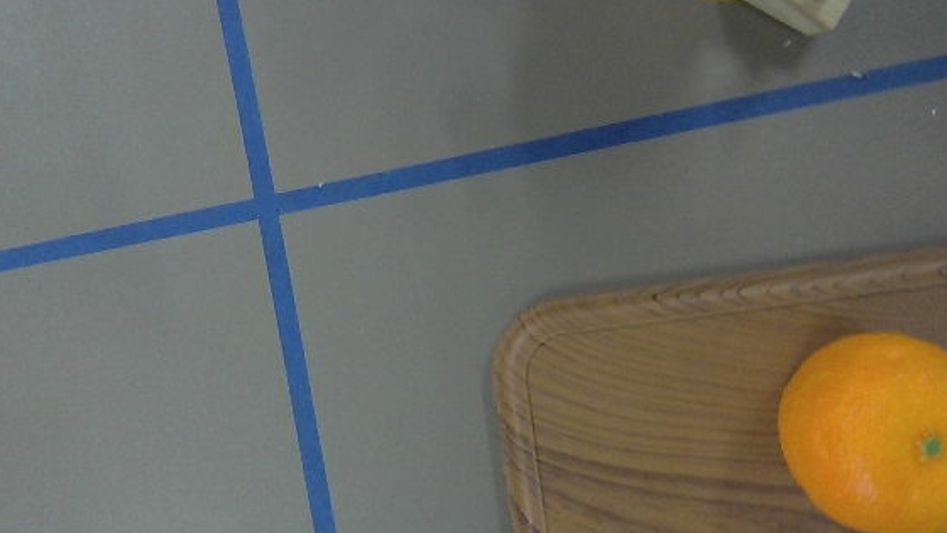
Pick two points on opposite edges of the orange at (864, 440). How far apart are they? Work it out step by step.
True size ≈ 7.1 cm
Endpoints: (864, 334), (864, 530)
Apparent size = 530 − 334 = 196 px
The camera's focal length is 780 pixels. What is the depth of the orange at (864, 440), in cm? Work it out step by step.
Depth = focal length × true size ÷ apparent size = 780 × 7.1 ÷ 196 = 28.3 cm
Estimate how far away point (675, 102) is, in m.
0.347
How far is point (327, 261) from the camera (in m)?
0.364
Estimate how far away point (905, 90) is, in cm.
33.8
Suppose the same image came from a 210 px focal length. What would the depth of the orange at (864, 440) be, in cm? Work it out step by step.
Depth = focal length × true size ÷ apparent size = 210 × 7.1 ÷ 196 = 7.6 cm
